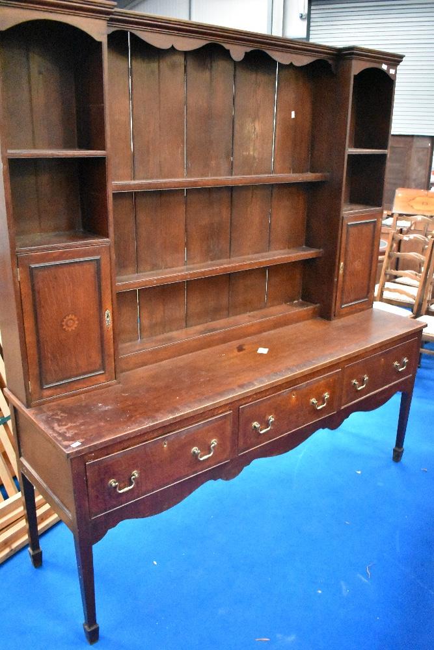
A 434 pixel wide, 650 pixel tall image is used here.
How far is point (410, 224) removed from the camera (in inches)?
211

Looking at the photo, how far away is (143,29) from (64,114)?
43 centimetres

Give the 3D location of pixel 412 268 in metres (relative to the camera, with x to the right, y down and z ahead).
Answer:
(2.09, -0.60, 5.86)

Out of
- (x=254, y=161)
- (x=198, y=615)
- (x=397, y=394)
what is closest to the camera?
(x=198, y=615)

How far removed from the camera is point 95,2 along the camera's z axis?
71.7 inches

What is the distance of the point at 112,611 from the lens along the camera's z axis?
7.38ft

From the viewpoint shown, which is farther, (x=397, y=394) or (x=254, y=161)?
(x=397, y=394)

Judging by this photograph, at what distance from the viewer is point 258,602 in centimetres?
231

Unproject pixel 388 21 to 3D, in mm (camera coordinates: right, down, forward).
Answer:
(1732, -3067, 5547)

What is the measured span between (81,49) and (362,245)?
5.93ft

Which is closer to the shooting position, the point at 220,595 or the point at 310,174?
the point at 220,595

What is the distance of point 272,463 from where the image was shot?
3254mm

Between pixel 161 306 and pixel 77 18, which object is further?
pixel 161 306

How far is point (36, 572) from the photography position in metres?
2.43

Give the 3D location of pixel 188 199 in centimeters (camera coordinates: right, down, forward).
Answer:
(-13, -58, 254)

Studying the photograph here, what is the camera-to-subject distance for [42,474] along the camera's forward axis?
216cm

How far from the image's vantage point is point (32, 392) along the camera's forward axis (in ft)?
6.77

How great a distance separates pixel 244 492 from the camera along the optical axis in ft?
9.84

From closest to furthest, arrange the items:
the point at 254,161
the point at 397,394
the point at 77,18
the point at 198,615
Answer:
the point at 77,18
the point at 198,615
the point at 254,161
the point at 397,394

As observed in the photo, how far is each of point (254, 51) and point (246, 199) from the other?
669 millimetres

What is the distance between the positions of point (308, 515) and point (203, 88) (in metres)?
2.14

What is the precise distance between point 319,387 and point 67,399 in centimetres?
117

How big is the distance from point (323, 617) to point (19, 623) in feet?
4.00
